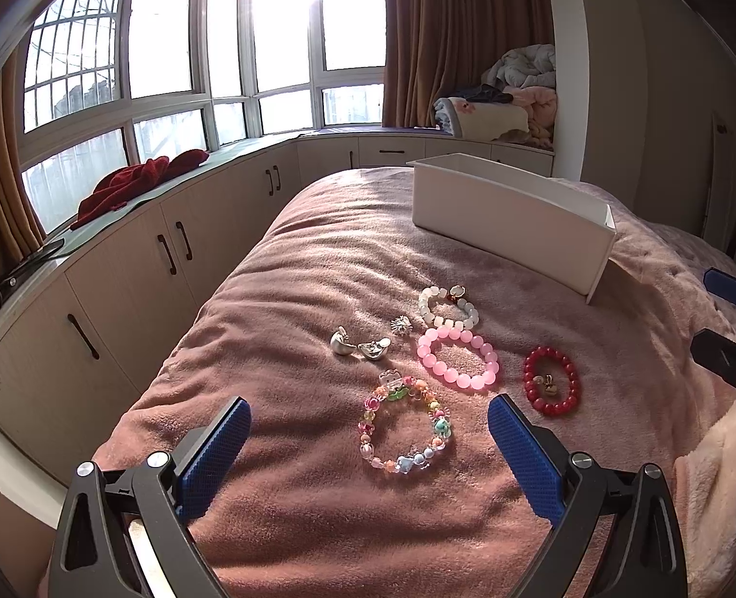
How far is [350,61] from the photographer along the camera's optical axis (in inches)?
63.60

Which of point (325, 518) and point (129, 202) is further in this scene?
point (129, 202)

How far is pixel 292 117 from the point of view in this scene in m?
1.941

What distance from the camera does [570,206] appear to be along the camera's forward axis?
0.387m

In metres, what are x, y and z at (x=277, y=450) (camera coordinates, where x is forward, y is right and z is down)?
(0.183, -0.064, 0.107)

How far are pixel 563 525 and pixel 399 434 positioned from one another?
0.541 ft

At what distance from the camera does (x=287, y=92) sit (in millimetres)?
1784

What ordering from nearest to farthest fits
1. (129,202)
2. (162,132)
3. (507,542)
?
(507,542) < (129,202) < (162,132)

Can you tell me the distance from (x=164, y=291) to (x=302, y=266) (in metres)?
0.594

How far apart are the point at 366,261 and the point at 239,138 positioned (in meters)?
2.180

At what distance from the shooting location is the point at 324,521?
0.143m

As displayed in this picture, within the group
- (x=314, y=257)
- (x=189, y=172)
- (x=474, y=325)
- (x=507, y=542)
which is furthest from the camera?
(x=189, y=172)

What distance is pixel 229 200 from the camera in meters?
0.974

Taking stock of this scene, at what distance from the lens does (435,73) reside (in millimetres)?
1428

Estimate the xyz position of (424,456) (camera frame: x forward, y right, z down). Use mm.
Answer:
(177, 38, 106)

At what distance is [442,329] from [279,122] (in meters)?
2.352

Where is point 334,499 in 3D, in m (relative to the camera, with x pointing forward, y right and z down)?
(0.155, -0.021, 0.126)

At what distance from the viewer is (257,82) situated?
1.755m

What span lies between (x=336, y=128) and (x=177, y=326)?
1.663m

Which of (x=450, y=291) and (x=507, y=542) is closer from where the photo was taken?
(x=507, y=542)

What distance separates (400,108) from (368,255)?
1757mm

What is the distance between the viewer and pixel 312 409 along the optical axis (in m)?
0.209

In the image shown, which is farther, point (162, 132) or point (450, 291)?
point (162, 132)
